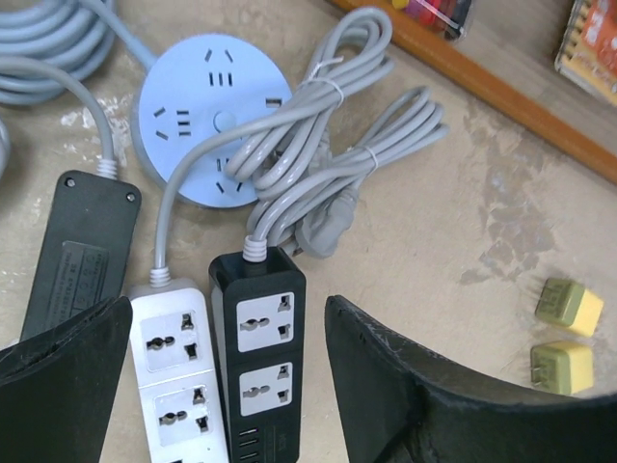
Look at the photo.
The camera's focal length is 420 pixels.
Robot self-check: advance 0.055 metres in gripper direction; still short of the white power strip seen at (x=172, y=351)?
no
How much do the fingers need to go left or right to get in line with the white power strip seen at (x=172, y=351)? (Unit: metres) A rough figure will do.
0.04 metres left
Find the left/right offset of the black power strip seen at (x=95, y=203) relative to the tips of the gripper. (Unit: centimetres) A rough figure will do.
8 centimetres left
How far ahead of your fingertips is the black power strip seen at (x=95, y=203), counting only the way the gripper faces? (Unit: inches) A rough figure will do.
4 inches
